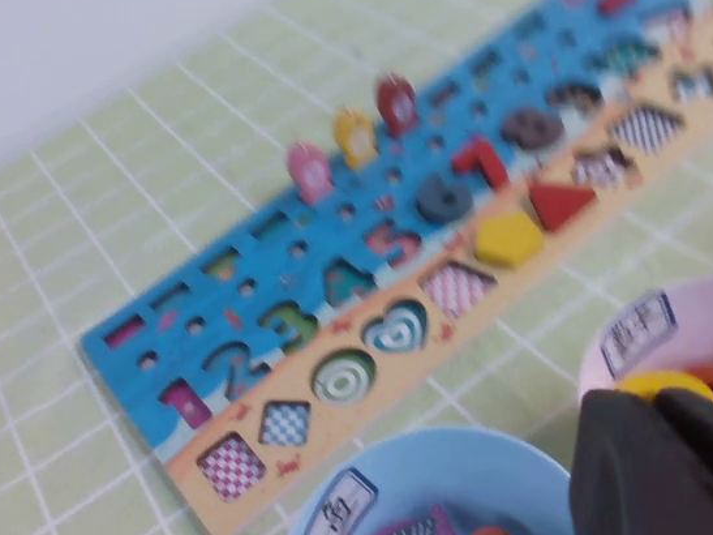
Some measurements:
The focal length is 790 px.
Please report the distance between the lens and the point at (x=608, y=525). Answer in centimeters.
10.0 centimeters.
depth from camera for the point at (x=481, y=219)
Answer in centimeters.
45.1 centimeters.
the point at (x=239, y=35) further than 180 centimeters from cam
No.
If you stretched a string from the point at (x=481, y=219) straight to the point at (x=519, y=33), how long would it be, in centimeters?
19.4 centimeters.
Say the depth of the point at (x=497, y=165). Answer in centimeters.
47.2 centimeters.
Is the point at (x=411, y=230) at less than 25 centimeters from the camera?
No.
